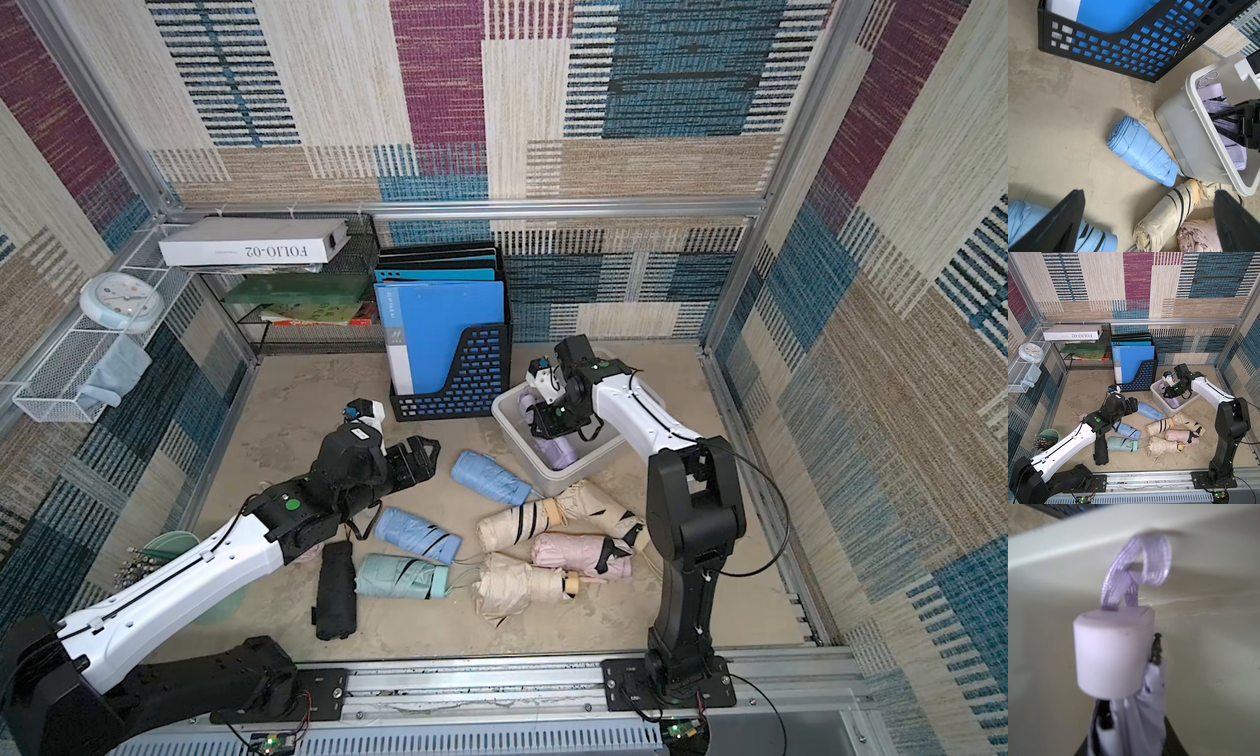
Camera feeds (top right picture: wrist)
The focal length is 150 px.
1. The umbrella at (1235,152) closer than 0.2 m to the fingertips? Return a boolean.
false
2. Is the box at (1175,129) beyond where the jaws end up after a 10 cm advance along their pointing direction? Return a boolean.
true
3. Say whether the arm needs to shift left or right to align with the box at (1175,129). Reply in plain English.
For alignment with the box at (1175,129), the direction of travel is right.
